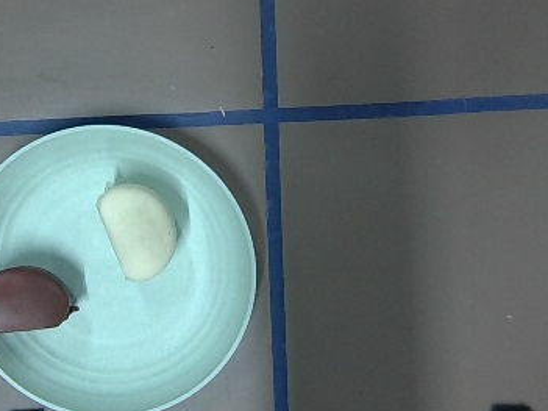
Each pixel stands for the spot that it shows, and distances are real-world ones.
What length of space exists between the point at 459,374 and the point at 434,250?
9.1 centimetres

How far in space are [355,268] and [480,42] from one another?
174mm

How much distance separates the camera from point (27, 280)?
0.461 m

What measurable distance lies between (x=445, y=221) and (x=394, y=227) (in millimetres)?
35

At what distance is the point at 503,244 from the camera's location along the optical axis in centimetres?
51.7

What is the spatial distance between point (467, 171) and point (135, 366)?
0.268m

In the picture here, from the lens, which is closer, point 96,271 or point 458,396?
point 96,271

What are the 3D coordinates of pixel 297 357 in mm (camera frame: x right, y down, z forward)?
(16, 107, 522)

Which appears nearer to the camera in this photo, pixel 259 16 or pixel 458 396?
pixel 259 16

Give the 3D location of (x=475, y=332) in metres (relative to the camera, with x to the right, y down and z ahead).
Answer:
(0.140, 0.088, 0.527)

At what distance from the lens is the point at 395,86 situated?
1.616ft

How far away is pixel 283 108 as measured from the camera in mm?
490

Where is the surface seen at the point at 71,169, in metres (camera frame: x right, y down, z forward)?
(-0.139, -0.024, 0.484)

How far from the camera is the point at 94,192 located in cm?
48.9

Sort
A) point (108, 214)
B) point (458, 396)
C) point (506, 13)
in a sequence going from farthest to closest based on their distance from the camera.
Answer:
point (458, 396) > point (506, 13) > point (108, 214)

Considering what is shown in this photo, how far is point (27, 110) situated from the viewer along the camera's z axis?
47.9cm

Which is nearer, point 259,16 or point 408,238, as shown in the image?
point 259,16

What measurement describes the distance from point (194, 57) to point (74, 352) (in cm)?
22.4

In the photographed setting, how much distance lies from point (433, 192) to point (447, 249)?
0.041 m

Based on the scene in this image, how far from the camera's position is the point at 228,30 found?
478mm

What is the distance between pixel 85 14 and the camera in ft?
1.542

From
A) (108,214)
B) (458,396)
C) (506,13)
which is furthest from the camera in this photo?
(458,396)

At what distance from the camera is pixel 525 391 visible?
0.537 metres
